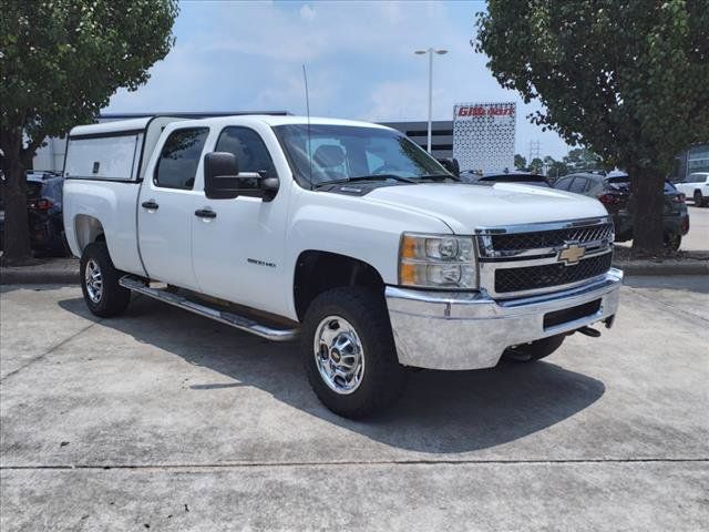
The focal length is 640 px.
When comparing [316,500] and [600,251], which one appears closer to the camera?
[316,500]

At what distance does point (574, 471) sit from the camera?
11.1ft

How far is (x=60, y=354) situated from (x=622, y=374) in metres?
4.74

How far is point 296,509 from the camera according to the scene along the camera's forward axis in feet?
10.0

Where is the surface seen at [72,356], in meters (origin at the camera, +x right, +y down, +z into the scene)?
(-2.45, 0.78, 5.54)

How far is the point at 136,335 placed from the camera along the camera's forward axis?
6.23m

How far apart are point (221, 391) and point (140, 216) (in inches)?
82.5

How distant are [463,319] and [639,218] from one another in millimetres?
8242

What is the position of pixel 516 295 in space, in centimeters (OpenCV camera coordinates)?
(96, 17, 377)

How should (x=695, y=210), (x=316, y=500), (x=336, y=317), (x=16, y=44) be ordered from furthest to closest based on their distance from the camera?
(x=695, y=210), (x=16, y=44), (x=336, y=317), (x=316, y=500)

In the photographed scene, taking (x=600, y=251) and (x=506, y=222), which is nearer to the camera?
(x=506, y=222)

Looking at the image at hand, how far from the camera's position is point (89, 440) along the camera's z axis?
12.6 ft

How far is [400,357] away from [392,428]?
546 mm

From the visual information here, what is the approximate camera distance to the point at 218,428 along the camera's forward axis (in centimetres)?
398

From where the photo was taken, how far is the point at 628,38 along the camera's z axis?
362 inches

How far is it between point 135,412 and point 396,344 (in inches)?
73.2

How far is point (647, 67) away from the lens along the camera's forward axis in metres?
9.05

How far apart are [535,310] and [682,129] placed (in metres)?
7.10

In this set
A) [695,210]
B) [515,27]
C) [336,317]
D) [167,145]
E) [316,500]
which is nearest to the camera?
[316,500]

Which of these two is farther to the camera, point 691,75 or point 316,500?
point 691,75

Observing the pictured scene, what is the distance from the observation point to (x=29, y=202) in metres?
10.9

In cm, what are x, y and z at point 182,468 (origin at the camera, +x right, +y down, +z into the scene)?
(-94, 110, 347)

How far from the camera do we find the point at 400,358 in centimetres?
372
